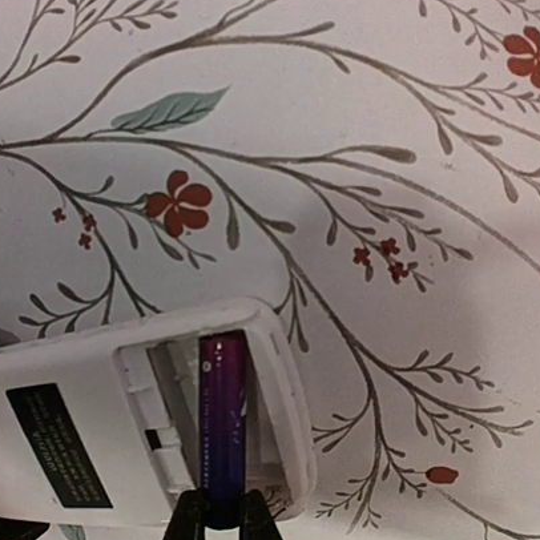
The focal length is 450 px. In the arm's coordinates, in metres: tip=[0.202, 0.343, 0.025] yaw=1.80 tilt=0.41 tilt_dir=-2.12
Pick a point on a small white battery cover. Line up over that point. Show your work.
Small white battery cover: pixel (64, 430)
Going straight down, the gripper lands at: (222, 507)
Gap right in the image ≈ -0.039 m
Gap up in the image ≈ 0.015 m
Image right, in the arm's axes = (cos(yaw), sin(yaw)) = (cos(1.80), sin(1.80)) = (-0.227, 0.974)
Image up, in the arm's axes = (-sin(yaw), cos(yaw)) = (-0.974, -0.227)
Move = gap right × image right + gap up × image up = -0.039 × (-0.227, 0.974) + 0.015 × (-0.974, -0.227) = (-0.006, -0.041) m
Target = tip + move = (0.202, 0.343) + (-0.006, -0.041) = (0.196, 0.302) m
Length of the move = √((-0.006)² + (-0.041)²) = 0.041 m
Lined up before the move (within 0.02 m)? 0.041 ≥ 0.02, so no
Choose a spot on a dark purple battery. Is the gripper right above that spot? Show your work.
Dark purple battery: pixel (224, 351)
Going straight down, the gripper lands at: (222, 507)
Gap right in the image ≈ 0.000 m
Gap up in the image ≈ 0.037 m
Image right, in the arm's axes = (cos(yaw), sin(yaw)) = (cos(1.80), sin(1.80)) = (-0.227, 0.974)
Image up, in the arm's axes = (-sin(yaw), cos(yaw)) = (-0.974, -0.227)
Move = gap right × image right + gap up × image up = 0.000 × (-0.227, 0.974) + 0.037 × (-0.974, -0.227) = (-0.036, -0.008) m
Target = tip + move = (0.202, 0.343) + (-0.036, -0.008) = (0.166, 0.335) m
Length of the move = √((-0.036)² + (-0.008)²) = 0.037 m
Lined up (within 0.02 m)? 0.037 ≥ 0.02, so no
